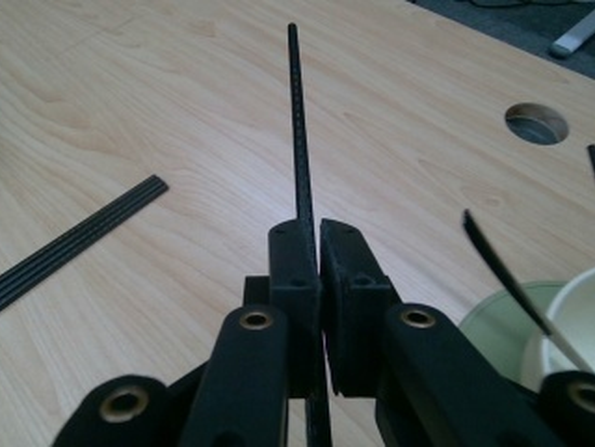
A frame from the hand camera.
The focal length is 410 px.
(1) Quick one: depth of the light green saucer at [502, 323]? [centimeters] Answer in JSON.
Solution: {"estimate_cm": 24.9}
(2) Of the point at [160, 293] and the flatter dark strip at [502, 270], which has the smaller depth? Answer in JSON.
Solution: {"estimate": "flatter dark strip at [502, 270]"}
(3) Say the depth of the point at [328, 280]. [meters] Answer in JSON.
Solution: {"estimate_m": 0.091}
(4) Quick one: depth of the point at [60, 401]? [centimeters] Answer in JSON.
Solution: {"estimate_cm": 22.2}
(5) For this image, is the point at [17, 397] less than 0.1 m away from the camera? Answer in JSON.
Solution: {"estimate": false}
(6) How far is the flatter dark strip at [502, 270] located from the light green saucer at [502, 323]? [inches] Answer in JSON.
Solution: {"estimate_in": 4.3}
